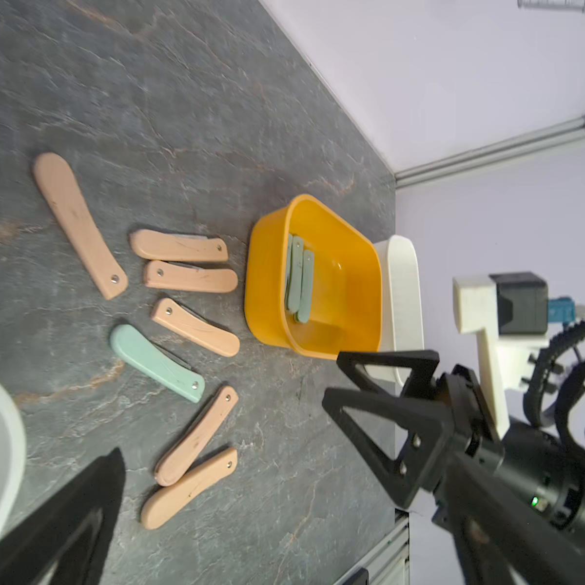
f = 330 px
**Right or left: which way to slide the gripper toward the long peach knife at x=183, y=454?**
left

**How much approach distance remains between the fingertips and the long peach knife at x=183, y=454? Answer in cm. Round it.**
13

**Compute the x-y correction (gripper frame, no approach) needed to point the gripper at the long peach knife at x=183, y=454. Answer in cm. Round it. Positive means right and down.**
[-8, 16]

